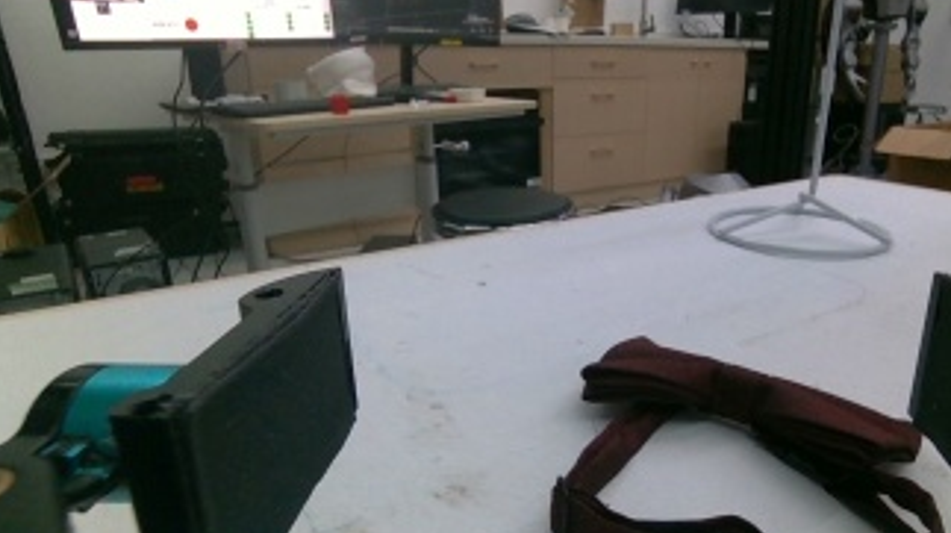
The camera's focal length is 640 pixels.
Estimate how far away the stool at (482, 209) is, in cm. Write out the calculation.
Real size ≈ 29.8 cm
Edges: (434, 218), (561, 197)
Apparent size = √((561 − 434)² + (218 − 197)²) = 129 px
Distance = focal length × real size ÷ apparent size = 640 × 29.8 ÷ 129 = 147.8 cm
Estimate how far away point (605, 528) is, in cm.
18.0
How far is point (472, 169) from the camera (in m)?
3.018
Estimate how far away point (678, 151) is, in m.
3.472
